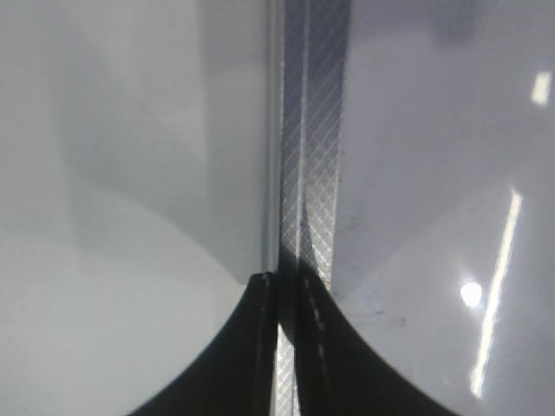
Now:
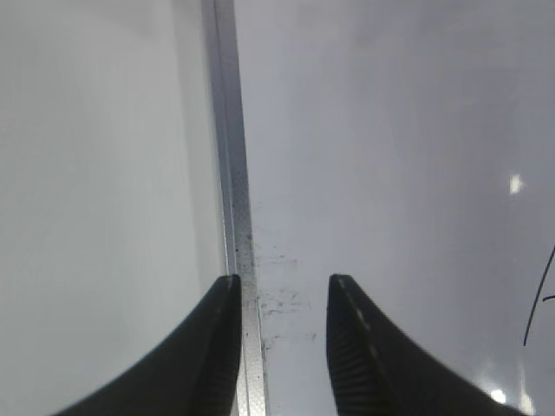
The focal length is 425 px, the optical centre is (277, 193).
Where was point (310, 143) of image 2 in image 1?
[482, 94]
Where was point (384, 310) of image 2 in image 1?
[523, 385]
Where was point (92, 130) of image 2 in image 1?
out of view
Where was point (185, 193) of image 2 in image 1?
[198, 193]
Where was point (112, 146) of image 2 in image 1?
[18, 74]
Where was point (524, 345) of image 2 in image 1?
out of view
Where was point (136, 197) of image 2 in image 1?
[87, 198]
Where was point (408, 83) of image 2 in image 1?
out of view
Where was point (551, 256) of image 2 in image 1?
out of view
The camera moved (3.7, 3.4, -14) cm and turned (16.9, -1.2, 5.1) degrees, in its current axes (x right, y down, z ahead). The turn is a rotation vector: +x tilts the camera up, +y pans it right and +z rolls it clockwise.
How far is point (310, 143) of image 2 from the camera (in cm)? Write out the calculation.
In image 1: (482, 94)
Lens distortion: small
Corrected for the turn = (482, 94) rotated by (-16.9, 1.2, -5.1) degrees = (483, 203)
Parallax in x = 483 − 310 = 173 px
Pixels from centre = 483 − 277 = 206 px
Depth = (focal length × move right − pixels from centre × move ahead) ÷ parallax = (425 × 3.7 − 206 × (-14)) ÷ 173 = (1572.5 − (-2884)) ÷ 173 = 4456.5 ÷ 173 = 25.8 cm
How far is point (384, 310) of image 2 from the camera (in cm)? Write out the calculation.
In image 1: (523, 385)
Lens distortion: small
Corrected for the turn = (523, 385) rotated by (-16.9, 1.2, -5.1) degrees = (613, 539)
Parallax in x = 613 − 384 = 229 px
Pixels from centre = 613 − 277 = 336 px
Depth = (focal length × move right − pixels from centre × move ahead) ÷ parallax = (425 × 3.7 − 336 × (-14)) ÷ 229 = (1572.5 − (-4704)) ÷ 229 = 6276.5 ÷ 229 = 27.4 cm
